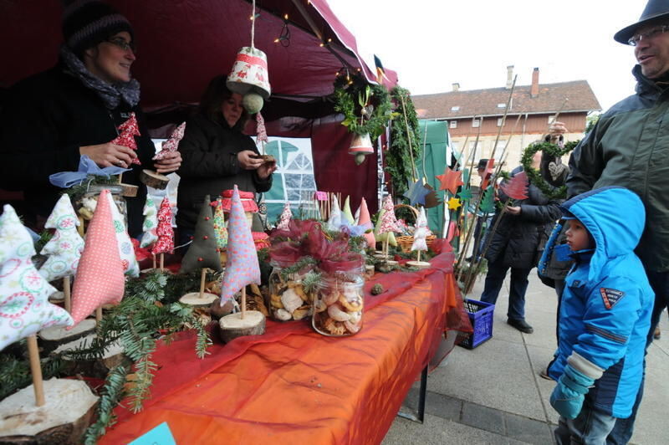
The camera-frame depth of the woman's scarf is 115.6 centimetres.
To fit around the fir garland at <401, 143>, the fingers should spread 24.4 centimetres.
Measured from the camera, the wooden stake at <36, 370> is 51.4 centimetres away.
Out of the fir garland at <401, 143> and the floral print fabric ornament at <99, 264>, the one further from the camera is the fir garland.
